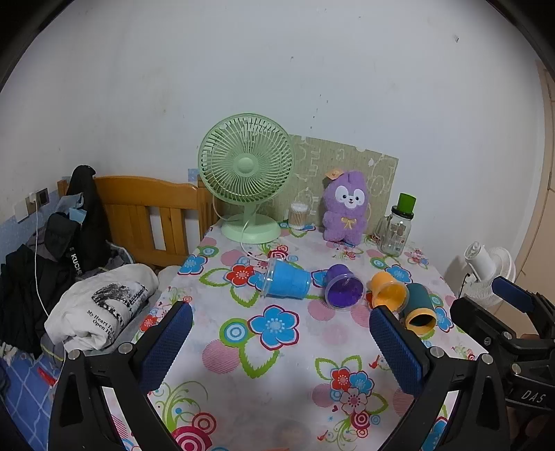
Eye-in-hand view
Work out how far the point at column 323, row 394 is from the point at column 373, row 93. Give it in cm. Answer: Just about 75.5 cm.
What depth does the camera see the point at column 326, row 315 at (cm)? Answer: The camera is 36.9 cm from the point at column 326, row 315.
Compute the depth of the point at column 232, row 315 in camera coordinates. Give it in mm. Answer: Maybe 347 mm.
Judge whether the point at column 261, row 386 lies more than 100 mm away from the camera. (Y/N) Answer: Y.
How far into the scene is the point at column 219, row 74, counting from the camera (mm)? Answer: Depth: 492 mm.
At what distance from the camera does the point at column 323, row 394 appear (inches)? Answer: It's about 9.2 in away.
